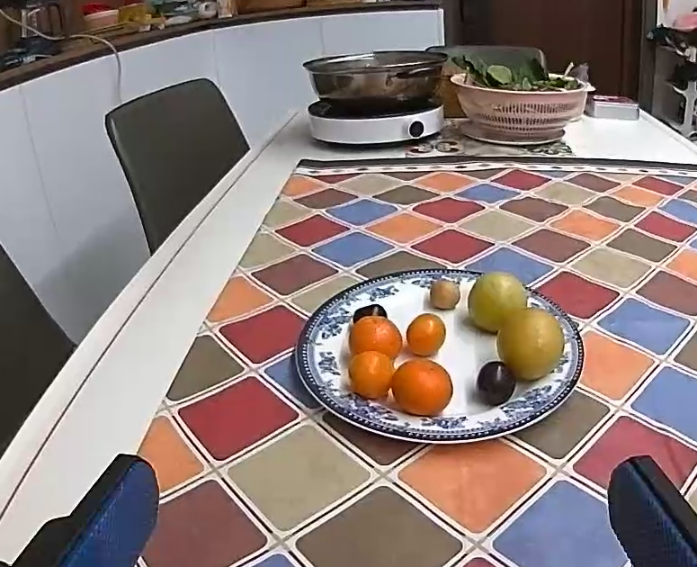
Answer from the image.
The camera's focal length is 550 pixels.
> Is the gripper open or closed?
Open
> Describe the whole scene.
A white table is partly covered by a cloth with a multicoloured diamond pattern, and a plate of orange, yellow-green and dark fruit rests on it. At the far end are a metal pan on a white portable hob and a pink basket of leafy greens. Dark chairs stand beside the table, and two blue and black gripper fingers show at the bottom corners.
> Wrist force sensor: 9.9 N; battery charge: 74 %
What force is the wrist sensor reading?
9.9 N
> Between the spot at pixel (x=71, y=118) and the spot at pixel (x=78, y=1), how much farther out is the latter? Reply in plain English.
The spot at pixel (x=78, y=1) is farther by 19 inches.
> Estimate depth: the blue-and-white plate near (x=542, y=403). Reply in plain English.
Approximately 14 inches.
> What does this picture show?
A patterned plate of assorted round fruit sits on a table with a colourful checked cloth, with a pan on a portable hob and a basket of leafy greens behind it.
